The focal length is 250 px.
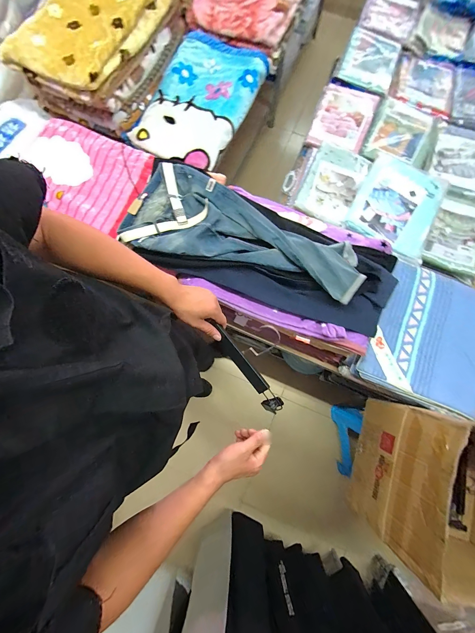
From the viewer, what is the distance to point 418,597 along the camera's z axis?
1093 mm

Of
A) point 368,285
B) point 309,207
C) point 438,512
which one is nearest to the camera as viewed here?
point 438,512

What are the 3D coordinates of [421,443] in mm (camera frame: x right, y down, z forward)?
(534, 368, 713)

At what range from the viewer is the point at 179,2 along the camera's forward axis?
110.7 centimetres

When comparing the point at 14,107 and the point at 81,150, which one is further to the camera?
the point at 14,107

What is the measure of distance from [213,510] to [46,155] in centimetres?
187.1

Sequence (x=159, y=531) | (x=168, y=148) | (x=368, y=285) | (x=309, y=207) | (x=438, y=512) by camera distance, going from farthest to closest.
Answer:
(x=168, y=148), (x=309, y=207), (x=368, y=285), (x=438, y=512), (x=159, y=531)

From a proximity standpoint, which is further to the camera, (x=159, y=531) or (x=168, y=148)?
(x=168, y=148)

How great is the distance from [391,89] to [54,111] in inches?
64.65

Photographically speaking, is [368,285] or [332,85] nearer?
[368,285]

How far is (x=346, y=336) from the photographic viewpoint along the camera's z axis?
0.836m

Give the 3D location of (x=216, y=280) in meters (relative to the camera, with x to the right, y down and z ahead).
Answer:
(-0.075, -0.129, 0.884)

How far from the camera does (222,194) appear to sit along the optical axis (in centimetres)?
89.4

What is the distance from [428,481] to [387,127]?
1.362 metres

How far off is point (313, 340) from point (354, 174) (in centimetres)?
72.8

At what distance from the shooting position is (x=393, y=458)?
2.533 ft

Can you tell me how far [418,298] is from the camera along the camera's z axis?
94.1 centimetres

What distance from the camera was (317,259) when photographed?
83.6cm

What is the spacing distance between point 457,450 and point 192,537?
48.97 inches

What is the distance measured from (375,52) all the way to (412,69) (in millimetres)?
210

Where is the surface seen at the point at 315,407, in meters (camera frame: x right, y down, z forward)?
(0.469, 0.542, 1.471)

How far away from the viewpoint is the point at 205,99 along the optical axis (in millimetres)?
1191

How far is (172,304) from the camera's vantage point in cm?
47.8
